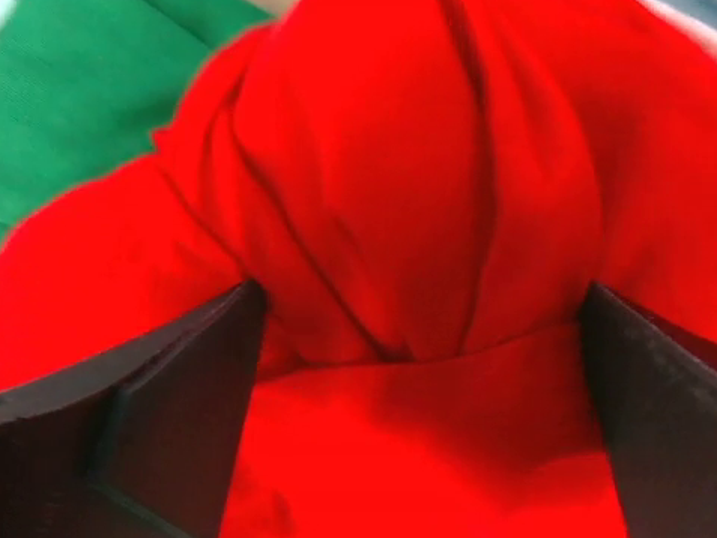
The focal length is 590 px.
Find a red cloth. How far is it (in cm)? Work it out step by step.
Location: (471, 134)
Edges: (224, 534), (712, 60)
Span in pixels = sqrt((712 - 224)**2 + (534 - 60)**2) = 680 px
Real span ~ 15.7 cm
Depth = focal length * real span / span in pixels = 590 * 15.7 / 680 = 13.6 cm
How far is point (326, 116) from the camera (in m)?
0.124
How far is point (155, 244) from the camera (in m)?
0.131
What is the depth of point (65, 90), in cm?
14.1
